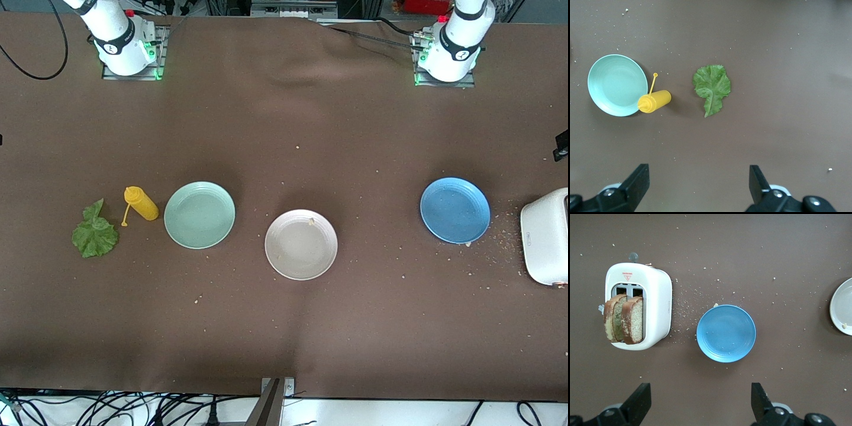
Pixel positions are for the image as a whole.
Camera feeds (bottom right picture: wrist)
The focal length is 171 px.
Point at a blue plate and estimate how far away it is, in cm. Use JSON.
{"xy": [725, 333], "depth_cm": 58.4}
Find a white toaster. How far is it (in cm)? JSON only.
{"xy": [658, 302], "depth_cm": 44.7}
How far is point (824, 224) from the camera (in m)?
0.526
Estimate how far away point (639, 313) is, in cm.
40.4
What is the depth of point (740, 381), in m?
0.618
